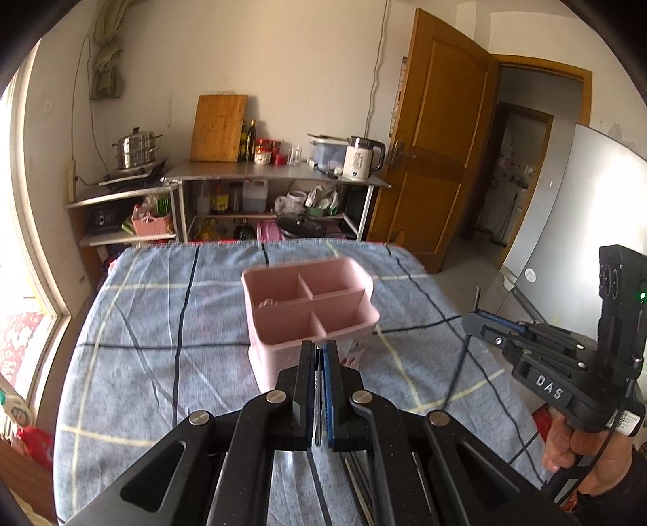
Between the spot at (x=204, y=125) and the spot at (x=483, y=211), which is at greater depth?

the spot at (x=483, y=211)

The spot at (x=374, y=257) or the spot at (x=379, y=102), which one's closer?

the spot at (x=374, y=257)

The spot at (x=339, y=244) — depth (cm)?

roughly 64.1 centimetres

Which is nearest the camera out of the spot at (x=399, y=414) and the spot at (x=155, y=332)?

the spot at (x=399, y=414)

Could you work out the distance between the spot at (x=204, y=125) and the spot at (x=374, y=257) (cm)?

roughly 131.9 centimetres

